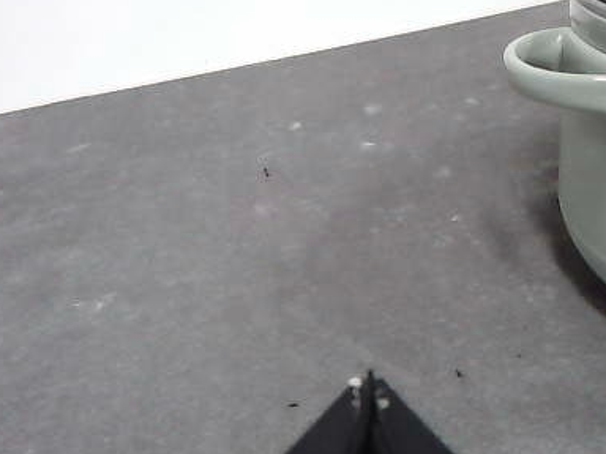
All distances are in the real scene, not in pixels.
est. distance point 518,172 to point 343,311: 17 centimetres
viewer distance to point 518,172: 45 centimetres
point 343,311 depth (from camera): 36 centimetres
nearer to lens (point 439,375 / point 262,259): point 439,375
